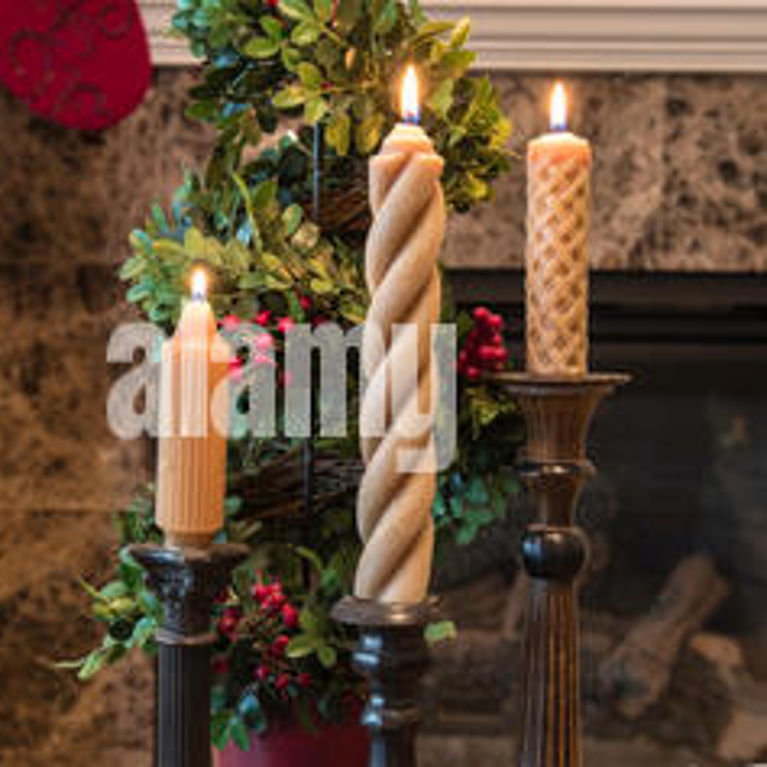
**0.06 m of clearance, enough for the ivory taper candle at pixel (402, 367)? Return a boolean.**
True

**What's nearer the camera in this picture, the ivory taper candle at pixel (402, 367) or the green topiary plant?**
ivory taper candle

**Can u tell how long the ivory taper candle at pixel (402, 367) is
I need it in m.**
0.25

